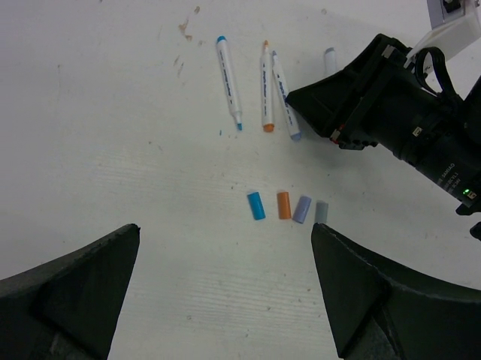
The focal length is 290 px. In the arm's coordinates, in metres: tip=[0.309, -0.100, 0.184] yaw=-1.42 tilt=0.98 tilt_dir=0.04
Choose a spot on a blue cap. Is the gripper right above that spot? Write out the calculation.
Blue cap: pixel (254, 198)
Going straight down, the gripper lands at: (209, 225)
Offset right in the image ≈ 0.049 m
Offset up in the image ≈ 0.030 m
Image right, in the arm's axes = (cos(yaw), sin(yaw)) = (cos(-1.42), sin(-1.42)) = (0.150, -0.989)
Image up, in the arm's axes = (-sin(yaw), cos(yaw)) = (0.989, 0.150)
Move = offset right × image right + offset up × image up = 0.049 × (0.150, -0.989) + 0.030 × (0.989, 0.150) = (0.037, -0.044) m
New position = tip + move = (0.309, -0.100) + (0.037, -0.044) = (0.346, -0.144) m
Distance to move = √(0.037² + (-0.044)²) = 0.057 m
Lined up (within 0.02 m)? 0.057 ≥ 0.02, so no
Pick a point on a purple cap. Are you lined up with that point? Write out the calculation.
Purple cap: pixel (299, 215)
Going straight down, the gripper lands at: (209, 225)
Offset right in the image ≈ 0.102 m
Offset up in the image ≈ 0.011 m
Image right, in the arm's axes = (cos(yaw), sin(yaw)) = (cos(-1.42), sin(-1.42)) = (0.150, -0.989)
Image up, in the arm's axes = (-sin(yaw), cos(yaw)) = (0.989, 0.150)
Move = offset right × image right + offset up × image up = 0.102 × (0.150, -0.989) + 0.011 × (0.989, 0.150) = (0.026, -0.099) m
New position = tip + move = (0.309, -0.100) + (0.026, -0.099) = (0.335, -0.199) m
Distance to move = √(0.026² + (-0.099)²) = 0.102 m
Lined up (within 0.02 m)? 0.102 ≥ 0.02, so no
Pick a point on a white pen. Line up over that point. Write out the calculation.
White pen: pixel (222, 49)
Going straight down, the gripper lands at: (209, 225)
Offset right in the image ≈ 0.011 m
Offset up in the image ≈ 0.201 m
Image right, in the arm's axes = (cos(yaw), sin(yaw)) = (cos(-1.42), sin(-1.42)) = (0.150, -0.989)
Image up, in the arm's axes = (-sin(yaw), cos(yaw)) = (0.989, 0.150)
Move = offset right × image right + offset up × image up = 0.011 × (0.150, -0.989) + 0.201 × (0.989, 0.150) = (0.200, 0.019) m
New position = tip + move = (0.309, -0.100) + (0.200, 0.019) = (0.509, -0.081) m
Distance to move = √(0.200² + 0.019²) = 0.201 m
Lined up before moving (within 0.02 m)? 0.201 ≥ 0.02, so no
